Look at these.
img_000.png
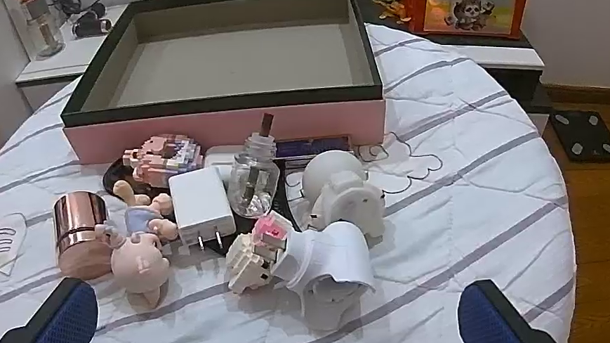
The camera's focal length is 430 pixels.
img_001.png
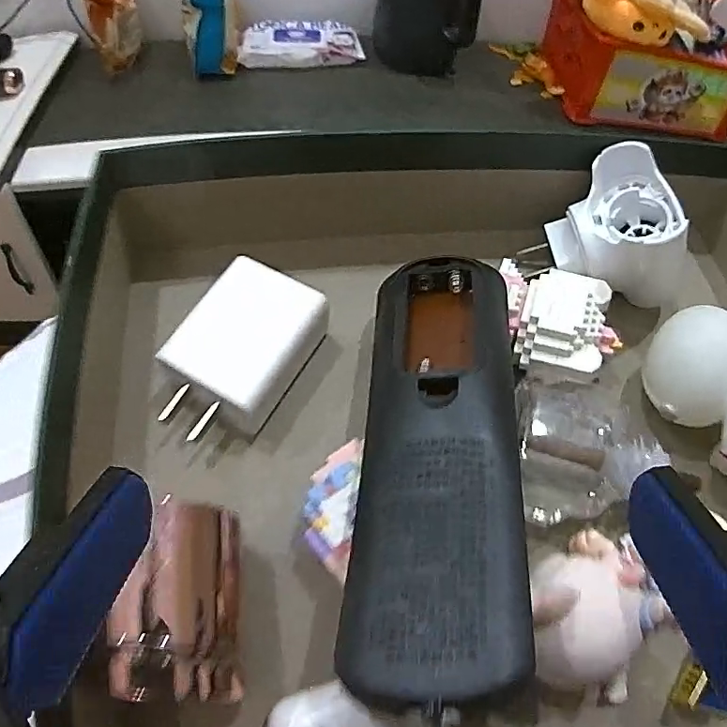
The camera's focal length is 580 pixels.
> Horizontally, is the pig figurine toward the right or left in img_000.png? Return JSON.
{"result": "left"}
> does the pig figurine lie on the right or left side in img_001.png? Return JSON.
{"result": "right"}
